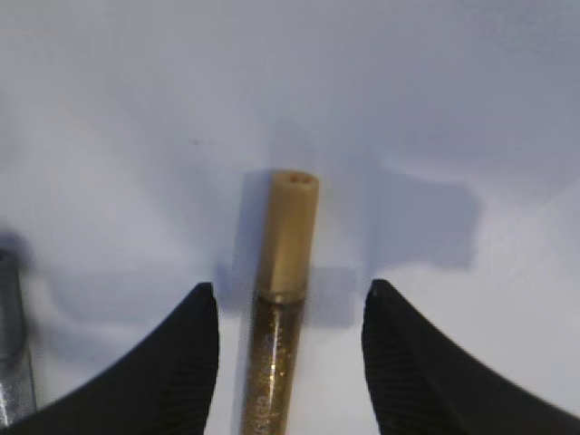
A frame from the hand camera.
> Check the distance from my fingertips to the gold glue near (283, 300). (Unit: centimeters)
About 0.6 cm.
